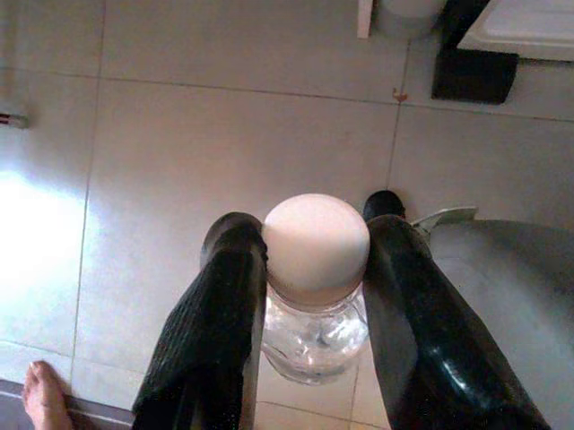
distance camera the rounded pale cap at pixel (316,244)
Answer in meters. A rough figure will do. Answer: 0.09 m
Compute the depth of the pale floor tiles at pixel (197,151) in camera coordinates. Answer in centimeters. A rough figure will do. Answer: 66 cm
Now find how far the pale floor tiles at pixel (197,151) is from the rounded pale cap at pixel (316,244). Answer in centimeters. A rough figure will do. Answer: 61 cm
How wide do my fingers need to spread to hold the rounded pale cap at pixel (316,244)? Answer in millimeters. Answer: 24 mm
